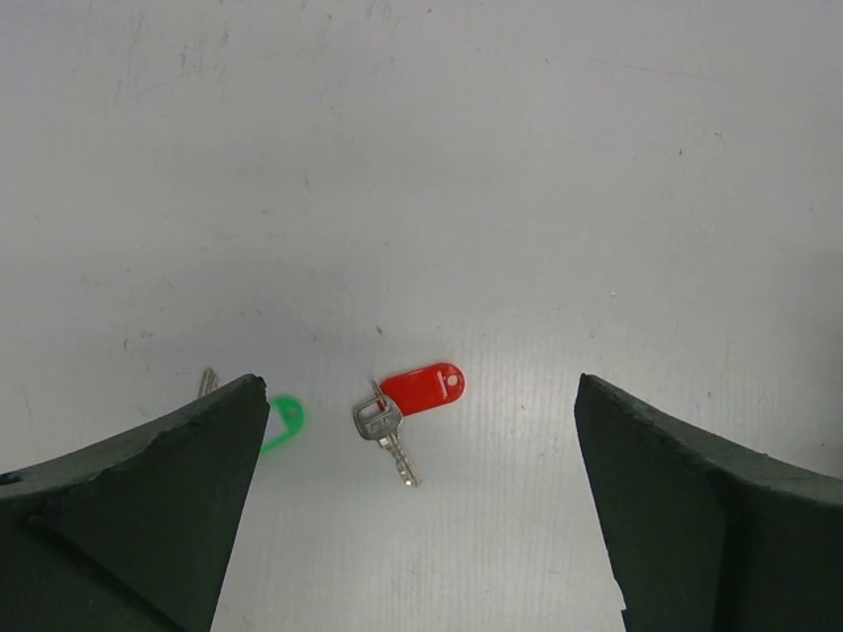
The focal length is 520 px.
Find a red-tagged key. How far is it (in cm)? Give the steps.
Pixel: (437, 385)
Edge pixels: (391, 398), (463, 377)
Size in pixels = √((463 − 391)² + (398 − 377)²) = 75 px
True size ≈ 4.1 cm
Distance from the camera = focal length × true size / size in pixels = 520 × 4.1 / 75 = 28.4 cm
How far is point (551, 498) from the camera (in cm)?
28.4
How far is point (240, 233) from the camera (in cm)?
27.8
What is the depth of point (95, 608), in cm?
7.4
